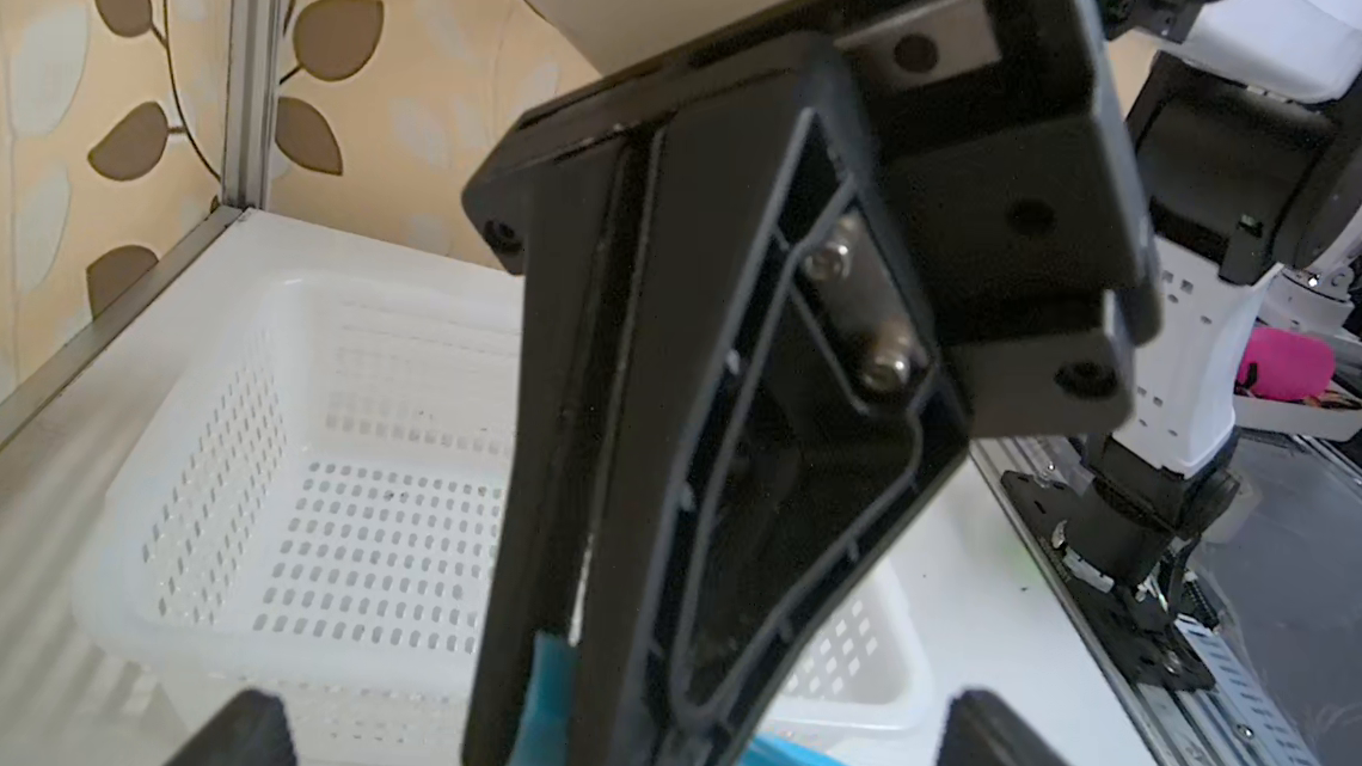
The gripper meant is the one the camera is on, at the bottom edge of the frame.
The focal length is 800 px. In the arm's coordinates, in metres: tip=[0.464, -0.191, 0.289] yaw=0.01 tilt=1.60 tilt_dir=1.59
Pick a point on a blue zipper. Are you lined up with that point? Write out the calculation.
Blue zipper: pixel (547, 679)
Where the gripper would land if it went straight down: (614, 740)
Offset right in the image ≈ -0.009 m
Offset up in the image ≈ -0.003 m
Image right, in the arm's axes = (cos(yaw), sin(yaw)) = (cos(0.01), sin(0.01)) = (1.000, 0.010)
Image up, in the arm's axes = (-sin(yaw), cos(yaw)) = (-0.010, 1.000)
Move = offset right · image right + offset up · image up = -0.009 · (1.000, 0.010) + (-0.003) · (-0.010, 1.000) = (-0.009, -0.003) m
Goal = tip + move = (0.464, -0.191) + (-0.009, -0.003) = (0.455, -0.194) m
Length of the move = √((-0.009)² + (-0.003)²) = 0.009 m
Lined up (within 0.02 m)? 0.009 < 0.02, so yes
